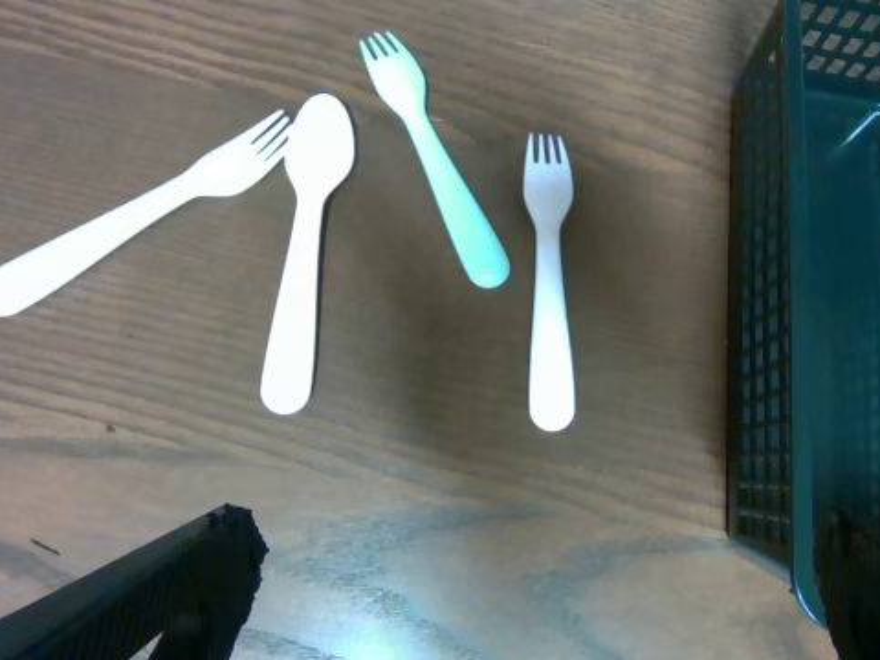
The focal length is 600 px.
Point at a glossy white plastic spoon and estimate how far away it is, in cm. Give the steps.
Location: (319, 149)
Edge pixels: (273, 411), (331, 95)
Size in the image = sqrt((331 - 273)**2 + (411 - 95)**2) = 321 px
Actual size ~ 16.6 cm
Distance = focal length * actual size / size in the image = 600 * 16.6 / 321 = 31.0 cm
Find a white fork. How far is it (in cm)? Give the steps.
Location: (549, 186)
Edge pixels: (547, 136), (550, 431)
Size in the image = sqrt((550 - 547)**2 + (431 - 136)**2) = 295 px
Actual size ~ 15.8 cm
Distance = focal length * actual size / size in the image = 600 * 15.8 / 295 = 32.1 cm
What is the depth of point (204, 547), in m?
0.082
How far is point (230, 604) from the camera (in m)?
0.090
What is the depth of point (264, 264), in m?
0.290
